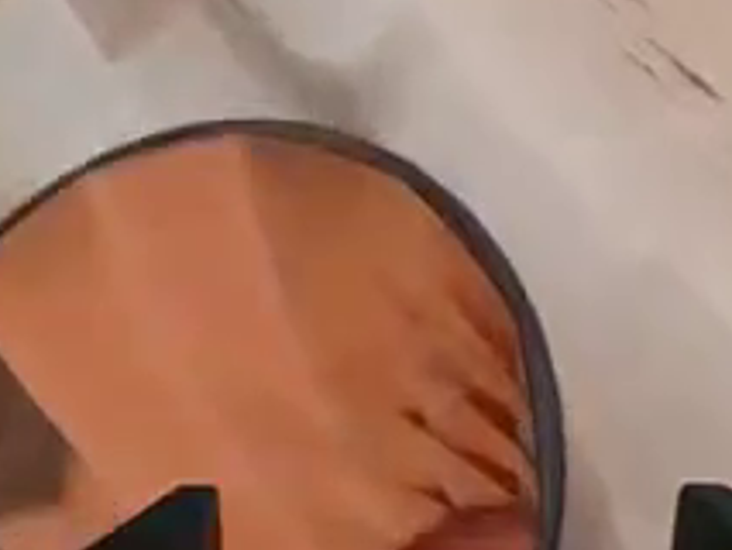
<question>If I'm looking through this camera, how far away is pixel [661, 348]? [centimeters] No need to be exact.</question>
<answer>~27 centimeters</answer>
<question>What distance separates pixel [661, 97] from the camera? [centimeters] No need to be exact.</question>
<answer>~30 centimeters</answer>
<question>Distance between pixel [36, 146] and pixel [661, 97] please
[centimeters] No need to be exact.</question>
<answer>~21 centimeters</answer>
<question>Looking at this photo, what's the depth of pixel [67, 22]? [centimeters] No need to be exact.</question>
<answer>~40 centimeters</answer>
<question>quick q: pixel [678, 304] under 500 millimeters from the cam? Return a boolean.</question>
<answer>true</answer>
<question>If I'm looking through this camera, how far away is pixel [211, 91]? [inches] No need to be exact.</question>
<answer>~14 inches</answer>
